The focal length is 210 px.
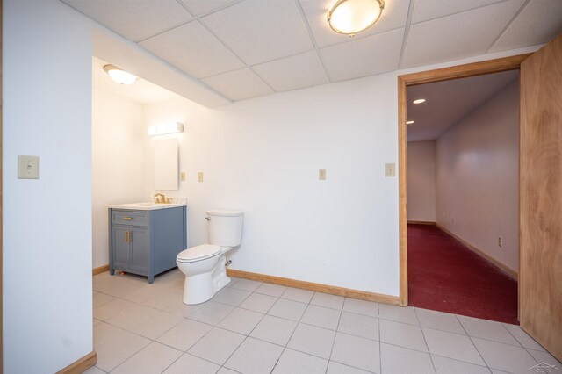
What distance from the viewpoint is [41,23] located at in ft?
3.64

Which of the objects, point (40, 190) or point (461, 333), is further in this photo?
point (461, 333)

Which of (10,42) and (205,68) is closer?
(10,42)

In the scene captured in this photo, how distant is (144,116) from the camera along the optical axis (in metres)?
3.15

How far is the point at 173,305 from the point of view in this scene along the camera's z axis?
1.91 metres

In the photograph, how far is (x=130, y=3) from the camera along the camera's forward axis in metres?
1.20

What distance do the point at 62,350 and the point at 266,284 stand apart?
159 cm

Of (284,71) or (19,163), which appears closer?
(19,163)

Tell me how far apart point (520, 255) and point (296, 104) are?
231cm

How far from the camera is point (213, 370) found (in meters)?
1.23

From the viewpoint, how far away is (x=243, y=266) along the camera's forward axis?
252 cm

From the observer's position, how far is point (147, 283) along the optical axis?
2.38m

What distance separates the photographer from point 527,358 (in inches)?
51.4

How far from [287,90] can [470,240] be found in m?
3.92

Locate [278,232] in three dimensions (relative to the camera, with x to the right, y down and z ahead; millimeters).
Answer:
(-25, 511, 2361)

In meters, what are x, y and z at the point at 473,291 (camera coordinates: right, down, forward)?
(1.96, 1.06, 2.13)

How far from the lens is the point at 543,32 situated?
1.45m

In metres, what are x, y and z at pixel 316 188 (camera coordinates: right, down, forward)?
(0.37, 0.01, 2.20)

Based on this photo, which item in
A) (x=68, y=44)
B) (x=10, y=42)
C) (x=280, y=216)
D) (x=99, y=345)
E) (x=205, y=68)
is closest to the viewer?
(x=10, y=42)

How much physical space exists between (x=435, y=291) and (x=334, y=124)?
2.00m

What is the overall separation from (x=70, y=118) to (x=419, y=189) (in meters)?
6.78

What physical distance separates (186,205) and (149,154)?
3.40 ft

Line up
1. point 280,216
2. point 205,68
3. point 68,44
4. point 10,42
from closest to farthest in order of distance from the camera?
point 10,42, point 68,44, point 205,68, point 280,216
